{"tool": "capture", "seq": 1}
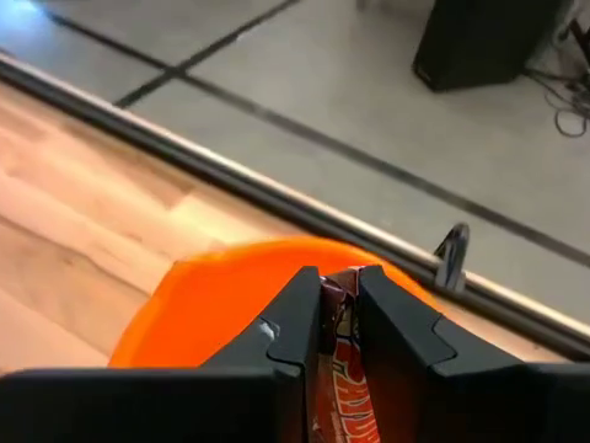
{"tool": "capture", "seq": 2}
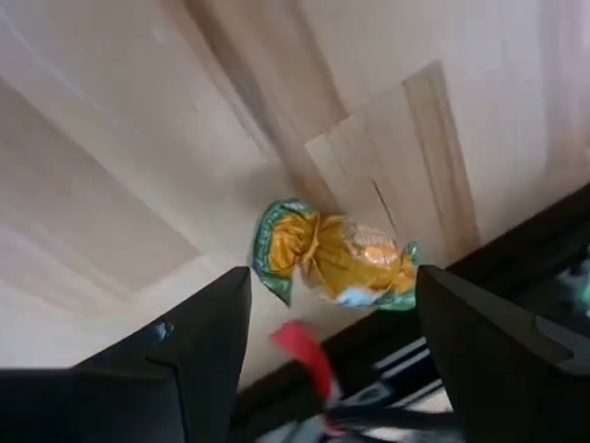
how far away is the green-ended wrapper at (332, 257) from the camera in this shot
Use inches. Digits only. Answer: 4.5
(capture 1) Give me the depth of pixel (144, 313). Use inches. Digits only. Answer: 7.4
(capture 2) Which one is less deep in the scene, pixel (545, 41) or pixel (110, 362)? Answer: pixel (110, 362)
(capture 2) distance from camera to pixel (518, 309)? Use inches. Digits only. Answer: 3.1
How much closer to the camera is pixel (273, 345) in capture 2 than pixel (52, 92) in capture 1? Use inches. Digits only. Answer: 11.9
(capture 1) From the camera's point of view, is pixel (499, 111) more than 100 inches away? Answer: No
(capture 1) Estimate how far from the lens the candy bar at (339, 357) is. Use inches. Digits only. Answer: 3.7
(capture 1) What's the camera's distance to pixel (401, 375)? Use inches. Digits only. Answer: 2.8
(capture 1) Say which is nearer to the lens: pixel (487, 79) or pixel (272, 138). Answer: pixel (272, 138)
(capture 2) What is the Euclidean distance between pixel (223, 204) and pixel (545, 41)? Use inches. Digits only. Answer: 4.2
